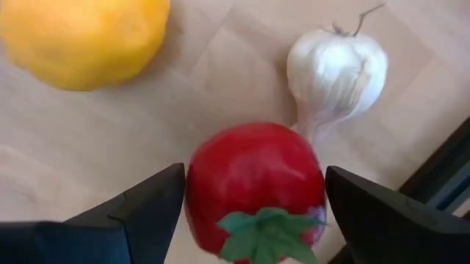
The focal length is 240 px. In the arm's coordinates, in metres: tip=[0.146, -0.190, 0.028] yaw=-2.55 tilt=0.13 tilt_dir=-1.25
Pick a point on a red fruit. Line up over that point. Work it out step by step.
Red fruit: at (255, 193)
Where the gripper would land: (259, 173)
Gap right in the image ≈ -0.005 m
Gap up in the image ≈ 0.003 m
Image right, in the arm's axes = (cos(yaw), sin(yaw)) = (cos(-2.55), sin(-2.55)) = (-0.830, -0.558)
Image up, in the arm's axes = (-sin(yaw), cos(yaw)) = (0.558, -0.830)
Move = gap right × image right + gap up × image up = -0.005 × (-0.830, -0.558) + 0.003 × (0.558, -0.830) = (0.006, 0.000) m
New position = tip + move = (0.146, -0.190) + (0.006, 0.000) = (0.152, -0.190) m
Length of the move = √(0.006² + 0.000²) = 0.006 m
Lined up before the move (within 0.02 m)? 0.006 < 0.02, so yes
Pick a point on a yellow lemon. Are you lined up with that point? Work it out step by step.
Yellow lemon: at (84, 42)
Where the gripper would land: (259, 173)
Gap right in the image ≈ -0.066 m
Gap up in the image ≈ 0.055 m
Image right, in the arm's axes = (cos(yaw), sin(yaw)) = (cos(-2.55), sin(-2.55)) = (-0.830, -0.558)
Image up, in the arm's axes = (-sin(yaw), cos(yaw)) = (0.558, -0.830)
Move = gap right × image right + gap up × image up = -0.066 × (-0.830, -0.558) + 0.055 × (0.558, -0.830) = (0.085, -0.009) m
New position = tip + move = (0.146, -0.190) + (0.085, -0.009) = (0.231, -0.199) m
Length of the move = √(0.085² + (-0.009)²) = 0.085 m
Lined up (within 0.02 m)? 0.085 ≥ 0.02, so no
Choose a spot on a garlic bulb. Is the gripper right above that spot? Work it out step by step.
Garlic bulb: at (336, 61)
Where the gripper would land: (259, 173)
Gap right in the image ≈ 0.029 m
Gap up in the image ≈ 0.049 m
Image right, in the arm's axes = (cos(yaw), sin(yaw)) = (cos(-2.55), sin(-2.55)) = (-0.830, -0.558)
Image up, in the arm's axes = (-sin(yaw), cos(yaw)) = (0.558, -0.830)
Move = gap right × image right + gap up × image up = 0.029 × (-0.830, -0.558) + 0.049 × (0.558, -0.830) = (0.003, -0.057) m
New position = tip + move = (0.146, -0.190) + (0.003, -0.057) = (0.149, -0.247) m
Length of the move = √(0.003² + (-0.057)²) = 0.057 m
Lined up (within 0.02 m)? 0.057 ≥ 0.02, so no
